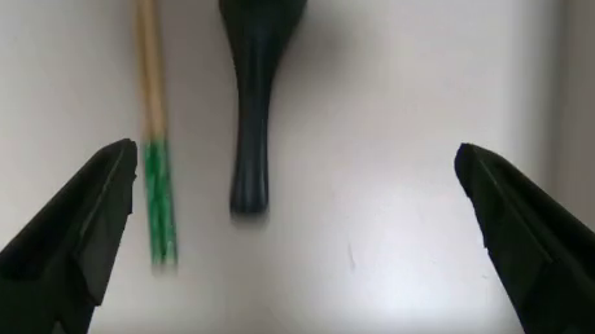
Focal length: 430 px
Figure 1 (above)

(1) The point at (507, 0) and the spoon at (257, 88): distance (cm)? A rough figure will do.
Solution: 15 cm
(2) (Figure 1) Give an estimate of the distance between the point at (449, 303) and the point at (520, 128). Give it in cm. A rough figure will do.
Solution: 11 cm
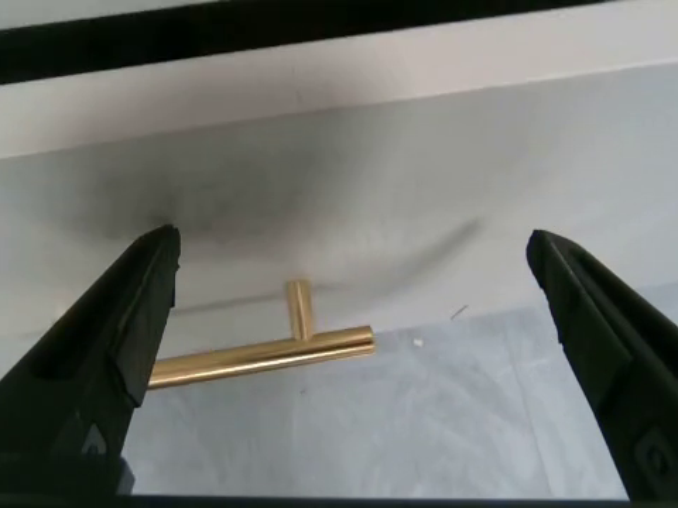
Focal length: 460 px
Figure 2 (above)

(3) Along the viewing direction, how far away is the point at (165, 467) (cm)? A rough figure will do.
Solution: 24 cm
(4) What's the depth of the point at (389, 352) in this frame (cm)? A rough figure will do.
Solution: 27 cm
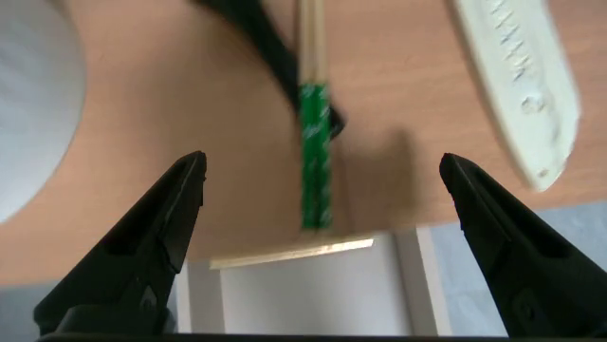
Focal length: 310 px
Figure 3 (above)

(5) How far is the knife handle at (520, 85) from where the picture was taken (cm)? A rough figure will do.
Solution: 18 cm
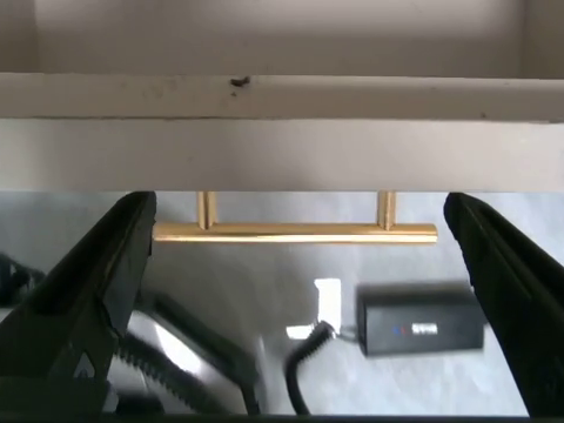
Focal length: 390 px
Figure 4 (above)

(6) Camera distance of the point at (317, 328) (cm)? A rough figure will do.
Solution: 68 cm
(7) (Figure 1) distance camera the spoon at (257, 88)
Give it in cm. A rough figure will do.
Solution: 23 cm
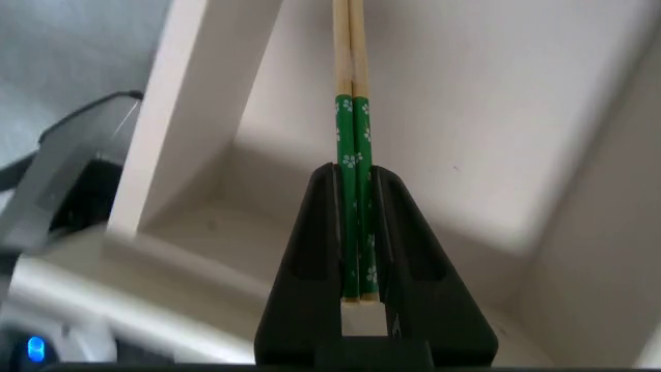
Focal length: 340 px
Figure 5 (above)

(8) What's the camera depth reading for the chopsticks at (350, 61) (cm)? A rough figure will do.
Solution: 14 cm
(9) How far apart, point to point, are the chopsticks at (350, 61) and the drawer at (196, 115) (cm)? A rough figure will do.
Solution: 13 cm
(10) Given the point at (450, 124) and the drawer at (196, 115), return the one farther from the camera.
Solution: The point at (450, 124)
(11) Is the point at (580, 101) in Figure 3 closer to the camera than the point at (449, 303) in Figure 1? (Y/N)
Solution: Y
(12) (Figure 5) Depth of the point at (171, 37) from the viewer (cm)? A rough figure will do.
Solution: 18 cm
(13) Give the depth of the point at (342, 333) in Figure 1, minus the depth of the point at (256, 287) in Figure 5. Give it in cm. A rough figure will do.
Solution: 3 cm
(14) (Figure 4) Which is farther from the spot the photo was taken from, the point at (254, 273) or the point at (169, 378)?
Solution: The point at (254, 273)
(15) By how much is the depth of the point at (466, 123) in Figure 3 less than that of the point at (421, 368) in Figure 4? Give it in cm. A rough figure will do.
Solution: 53 cm
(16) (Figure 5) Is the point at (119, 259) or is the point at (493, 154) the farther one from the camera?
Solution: The point at (493, 154)
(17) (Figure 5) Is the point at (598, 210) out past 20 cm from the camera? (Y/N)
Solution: Y
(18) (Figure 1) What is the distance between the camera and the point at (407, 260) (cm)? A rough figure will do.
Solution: 26 cm
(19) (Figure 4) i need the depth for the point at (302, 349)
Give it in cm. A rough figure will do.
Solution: 69 cm
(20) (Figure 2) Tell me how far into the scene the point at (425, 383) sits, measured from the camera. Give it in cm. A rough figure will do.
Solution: 26 cm
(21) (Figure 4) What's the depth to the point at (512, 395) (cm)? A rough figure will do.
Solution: 75 cm
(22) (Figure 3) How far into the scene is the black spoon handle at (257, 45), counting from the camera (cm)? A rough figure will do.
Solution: 20 cm
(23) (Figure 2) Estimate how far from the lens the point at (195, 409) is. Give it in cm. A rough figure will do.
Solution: 25 cm
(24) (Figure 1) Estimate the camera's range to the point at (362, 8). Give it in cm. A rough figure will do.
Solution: 25 cm
